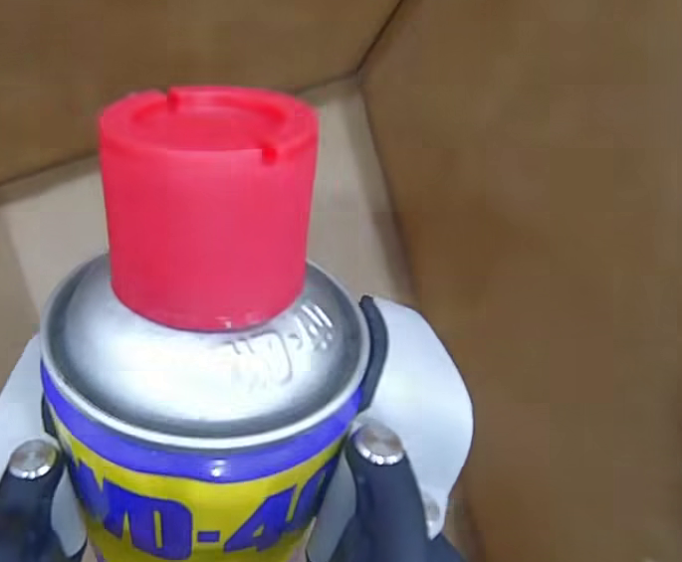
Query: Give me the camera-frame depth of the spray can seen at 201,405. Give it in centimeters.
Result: 6.7
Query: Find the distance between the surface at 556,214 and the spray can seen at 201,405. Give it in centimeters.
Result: 10.3
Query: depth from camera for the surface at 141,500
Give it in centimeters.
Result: 7.0
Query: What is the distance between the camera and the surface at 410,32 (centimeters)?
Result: 17.1
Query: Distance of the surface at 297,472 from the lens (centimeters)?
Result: 7.7
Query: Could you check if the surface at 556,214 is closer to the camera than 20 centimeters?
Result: Yes
